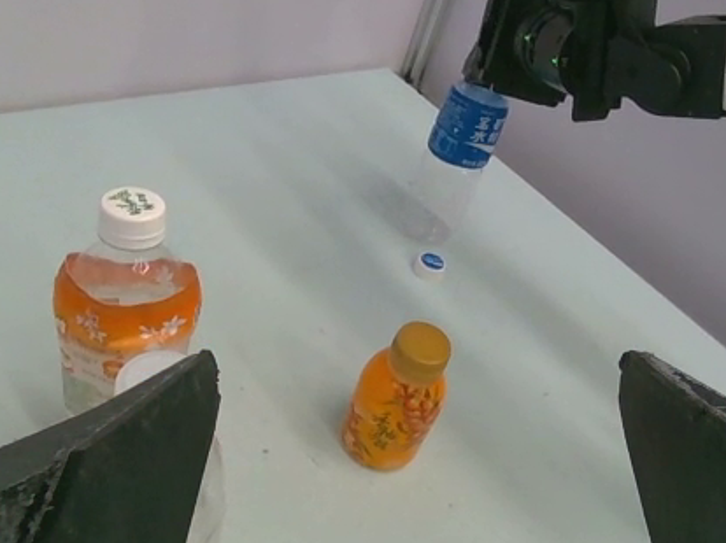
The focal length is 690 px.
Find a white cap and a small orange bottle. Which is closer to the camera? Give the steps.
White cap: at (132, 212), depth ~ 31.6 cm
Small orange bottle: at (402, 389), depth ~ 46.6 cm
Depths: 31.6 < 46.6
Answer: white cap
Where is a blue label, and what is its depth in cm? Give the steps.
Location: (467, 126)
Opposite edges: (454, 163), (477, 102)
Apparent size = sqrt((477 - 454)**2 + (163 - 102)**2) = 65 px
Real size ~ 6.2 cm
Depth = focal length * real size / apparent size = 690 * 6.2 / 65 = 65.8 cm
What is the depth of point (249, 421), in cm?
51.4
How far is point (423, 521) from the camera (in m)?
0.503
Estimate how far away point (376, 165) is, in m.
0.816
